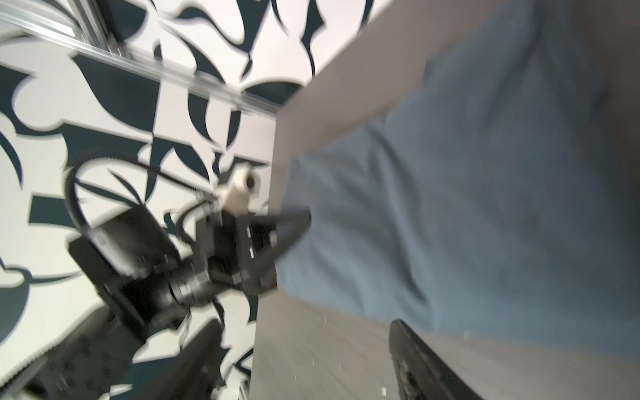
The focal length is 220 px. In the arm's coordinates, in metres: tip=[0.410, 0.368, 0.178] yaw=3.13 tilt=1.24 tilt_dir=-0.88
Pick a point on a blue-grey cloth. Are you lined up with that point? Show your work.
Blue-grey cloth: at (472, 204)
Going straight down, the gripper lands at: (488, 310)
Offset right in the image ≈ 0.008 m (as if seen from straight overhead; perspective puts the point's pixel left of the landing spot)
Offset up in the image ≈ 0.072 m
Image right, in the arm's axes = (cos(yaw), sin(yaw)) = (cos(3.13), sin(3.13)) = (-1.000, 0.012)
Image up, in the arm's axes = (-sin(yaw), cos(yaw)) = (-0.012, -1.000)
Move = offset right × image right + offset up × image up = 0.008 × (-1.000, 0.012) + 0.072 × (-0.012, -1.000) = (-0.009, -0.072) m
Goal = tip + move = (0.410, 0.368) + (-0.009, -0.072) = (0.401, 0.296) m
Distance to move = √((-0.009)² + (-0.072)²) = 0.073 m
Lined up (within 0.02 m)? 0.073 ≥ 0.02, so no
